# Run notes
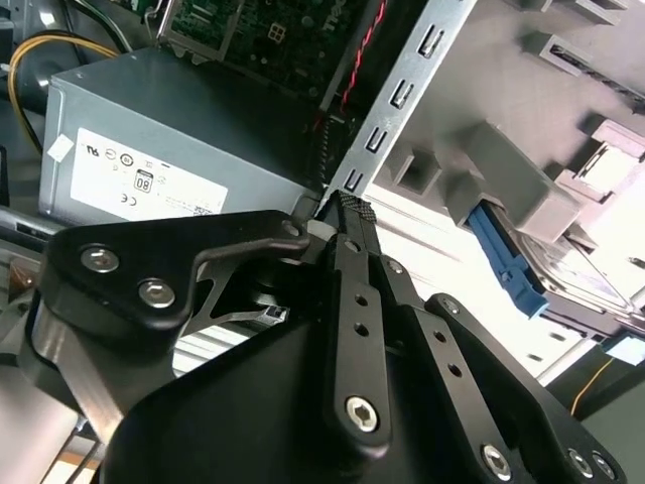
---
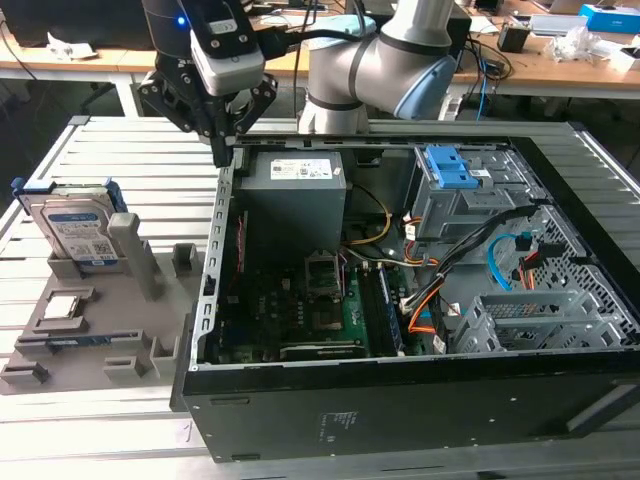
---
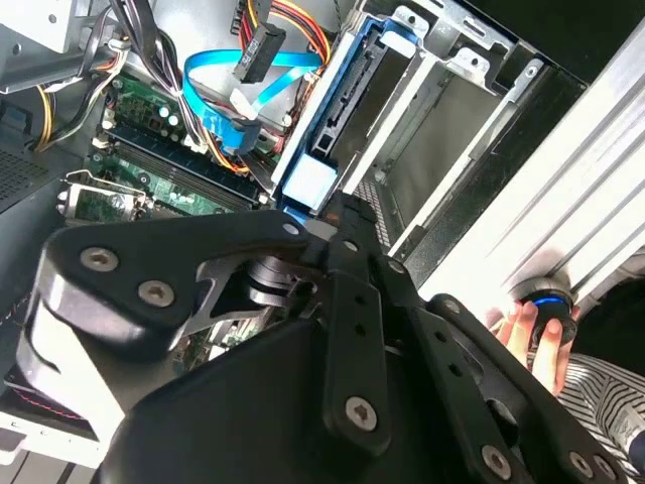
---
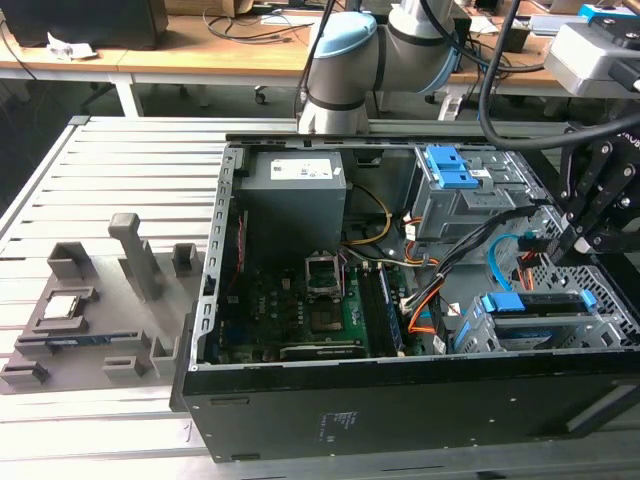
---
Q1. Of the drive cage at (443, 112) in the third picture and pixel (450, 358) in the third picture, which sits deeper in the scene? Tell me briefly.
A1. The more distant is the drive cage at (443, 112) in the third picture.

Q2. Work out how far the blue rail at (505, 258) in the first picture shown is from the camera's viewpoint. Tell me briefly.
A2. That's 0.279 m.

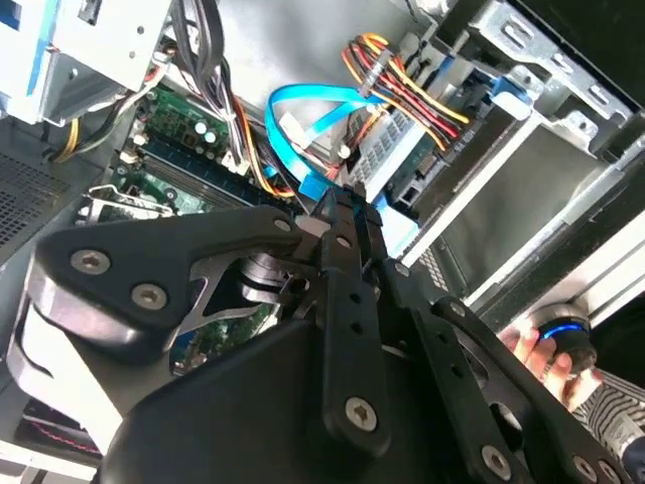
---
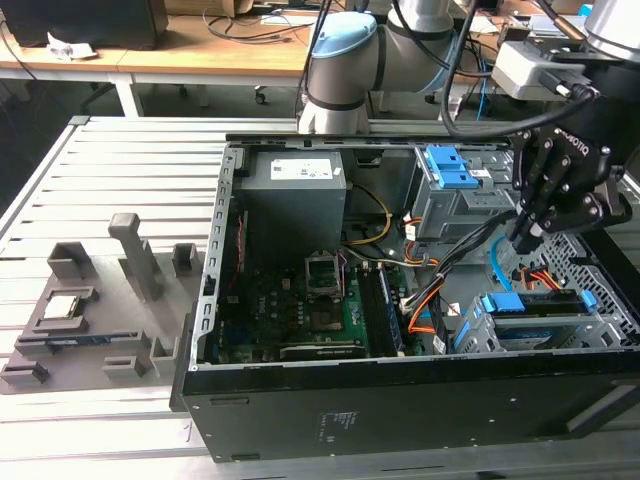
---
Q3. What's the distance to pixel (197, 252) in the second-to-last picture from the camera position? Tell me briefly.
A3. That's 0.086 m.

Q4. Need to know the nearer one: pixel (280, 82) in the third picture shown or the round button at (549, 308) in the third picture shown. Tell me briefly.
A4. pixel (280, 82) in the third picture shown

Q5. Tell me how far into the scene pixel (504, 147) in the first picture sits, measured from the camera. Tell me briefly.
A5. The camera is 0.290 m from pixel (504, 147) in the first picture.

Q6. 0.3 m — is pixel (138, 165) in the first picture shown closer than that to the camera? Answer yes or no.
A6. Yes

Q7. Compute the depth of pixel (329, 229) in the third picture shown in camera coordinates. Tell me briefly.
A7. Somewhere near 0.129 m.

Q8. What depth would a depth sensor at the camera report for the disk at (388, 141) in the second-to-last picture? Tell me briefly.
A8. I'd estimate 0.219 m.

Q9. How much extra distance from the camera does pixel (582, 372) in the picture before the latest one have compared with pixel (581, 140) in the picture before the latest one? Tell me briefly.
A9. Roughly 0.251 m farther from the camera.

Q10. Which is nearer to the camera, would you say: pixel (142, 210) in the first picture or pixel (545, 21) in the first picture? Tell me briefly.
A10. Closer: pixel (142, 210) in the first picture

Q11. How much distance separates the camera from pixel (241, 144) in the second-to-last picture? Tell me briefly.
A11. The camera is 0.272 m from pixel (241, 144) in the second-to-last picture.

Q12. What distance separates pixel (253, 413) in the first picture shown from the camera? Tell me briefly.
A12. I'd estimate 0.063 m.

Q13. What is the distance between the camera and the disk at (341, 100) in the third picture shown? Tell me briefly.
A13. It's roughly 0.204 m from the lens.

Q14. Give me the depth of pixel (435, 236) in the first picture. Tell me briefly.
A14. I'd say 0.404 m.

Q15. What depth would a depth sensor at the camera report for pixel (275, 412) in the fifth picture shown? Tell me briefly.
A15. Its depth is about 0.065 m.

